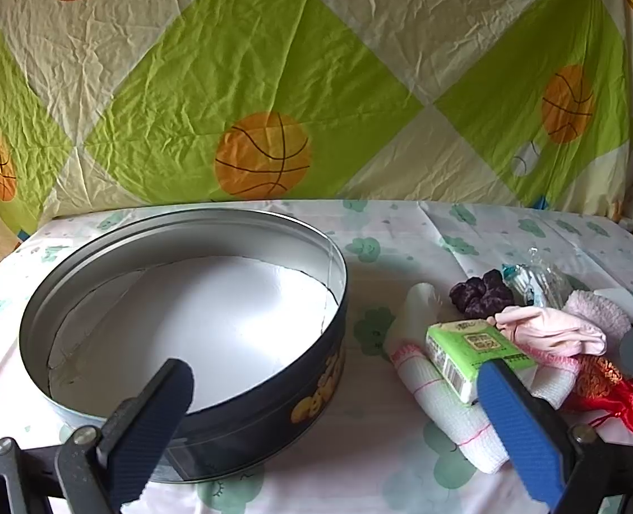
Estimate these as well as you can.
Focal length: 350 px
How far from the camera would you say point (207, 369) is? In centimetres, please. 24.1 centimetres
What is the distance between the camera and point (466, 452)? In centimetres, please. 17.0 centimetres
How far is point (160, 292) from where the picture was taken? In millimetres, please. 323 millimetres
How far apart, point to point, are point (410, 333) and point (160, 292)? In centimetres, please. 24.3 centimetres
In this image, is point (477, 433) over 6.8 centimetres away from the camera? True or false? True
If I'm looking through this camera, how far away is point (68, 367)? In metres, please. 0.220 metres
